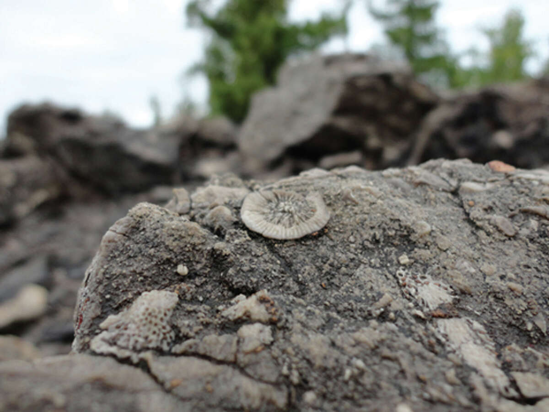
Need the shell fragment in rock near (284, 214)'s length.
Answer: 1.5 cm
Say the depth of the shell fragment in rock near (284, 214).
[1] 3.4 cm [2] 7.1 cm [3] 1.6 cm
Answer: [2]
